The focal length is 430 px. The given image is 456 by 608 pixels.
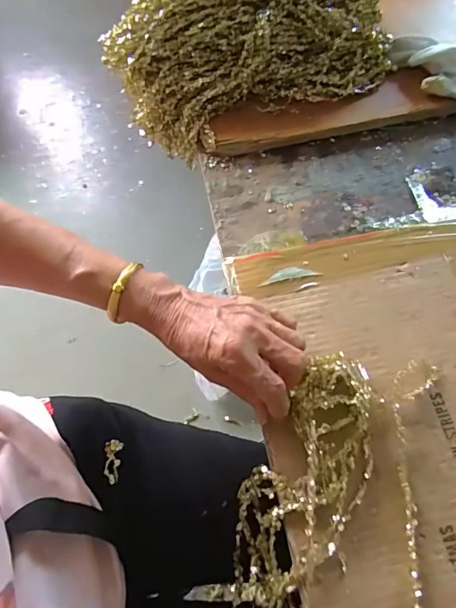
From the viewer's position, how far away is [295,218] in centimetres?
44.1

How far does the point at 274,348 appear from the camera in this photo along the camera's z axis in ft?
1.036

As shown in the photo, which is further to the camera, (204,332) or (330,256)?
(330,256)

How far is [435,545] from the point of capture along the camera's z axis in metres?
0.315

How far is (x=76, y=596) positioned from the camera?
29.9 cm

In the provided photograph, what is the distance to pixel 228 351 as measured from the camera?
305 millimetres

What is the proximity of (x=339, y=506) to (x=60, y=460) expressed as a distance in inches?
8.97

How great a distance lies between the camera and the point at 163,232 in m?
1.200

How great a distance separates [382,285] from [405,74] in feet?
0.926

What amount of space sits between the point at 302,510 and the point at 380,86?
1.515ft

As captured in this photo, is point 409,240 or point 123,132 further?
point 123,132

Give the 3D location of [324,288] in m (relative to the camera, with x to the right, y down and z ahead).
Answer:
(0.091, -0.015, 0.401)

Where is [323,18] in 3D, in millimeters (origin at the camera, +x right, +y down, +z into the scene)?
(107, -322, 462)

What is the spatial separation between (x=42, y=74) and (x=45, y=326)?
0.921 metres

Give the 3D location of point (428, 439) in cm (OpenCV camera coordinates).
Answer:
(16.0, 10.8, 34.1)

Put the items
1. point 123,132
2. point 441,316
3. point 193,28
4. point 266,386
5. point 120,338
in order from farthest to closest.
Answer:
point 123,132 > point 120,338 > point 193,28 > point 441,316 > point 266,386

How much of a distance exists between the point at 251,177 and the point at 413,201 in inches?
6.90

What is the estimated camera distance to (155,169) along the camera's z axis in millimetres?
1190

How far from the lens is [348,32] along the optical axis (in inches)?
18.26

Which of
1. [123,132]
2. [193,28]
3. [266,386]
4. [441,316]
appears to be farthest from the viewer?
[123,132]

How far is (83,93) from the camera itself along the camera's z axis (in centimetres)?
139.0

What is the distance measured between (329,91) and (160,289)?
326 millimetres

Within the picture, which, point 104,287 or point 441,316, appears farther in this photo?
point 441,316
